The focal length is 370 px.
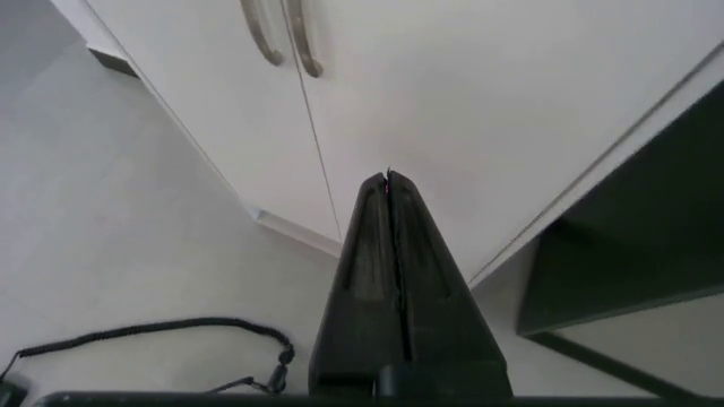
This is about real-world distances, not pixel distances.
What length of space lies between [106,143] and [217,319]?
30.12 inches

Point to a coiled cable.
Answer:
(148, 328)

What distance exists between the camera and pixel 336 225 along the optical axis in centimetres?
79.1

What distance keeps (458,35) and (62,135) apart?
59.20 inches

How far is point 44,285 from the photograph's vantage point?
3.435ft

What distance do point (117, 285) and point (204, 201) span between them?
33.0cm

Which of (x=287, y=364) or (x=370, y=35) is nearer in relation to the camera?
(x=370, y=35)

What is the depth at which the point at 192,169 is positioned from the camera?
1.18 metres

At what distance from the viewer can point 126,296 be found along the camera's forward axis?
102.1 cm

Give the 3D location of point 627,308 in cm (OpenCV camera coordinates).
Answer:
(39.0, 15.6, 53.1)

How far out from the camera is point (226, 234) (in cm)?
109.2

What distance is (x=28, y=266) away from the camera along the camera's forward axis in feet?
3.52

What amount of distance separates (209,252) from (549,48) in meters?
1.02

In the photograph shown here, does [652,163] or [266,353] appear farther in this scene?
[266,353]

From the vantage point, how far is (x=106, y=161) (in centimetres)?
122.8

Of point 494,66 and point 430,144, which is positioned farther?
point 430,144

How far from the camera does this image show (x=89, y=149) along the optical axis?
125.3 centimetres

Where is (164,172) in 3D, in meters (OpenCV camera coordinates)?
(-0.634, -0.094, 1.199)

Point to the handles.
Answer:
(302, 39)
